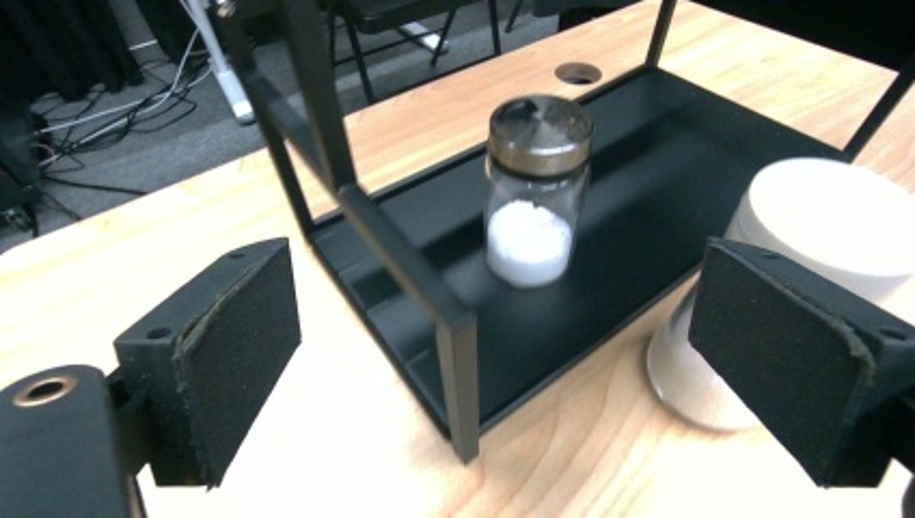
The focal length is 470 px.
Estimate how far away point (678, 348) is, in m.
0.23
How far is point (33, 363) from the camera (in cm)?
27.6
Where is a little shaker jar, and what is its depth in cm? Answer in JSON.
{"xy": [542, 126], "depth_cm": 22.8}
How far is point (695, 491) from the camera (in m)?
0.22
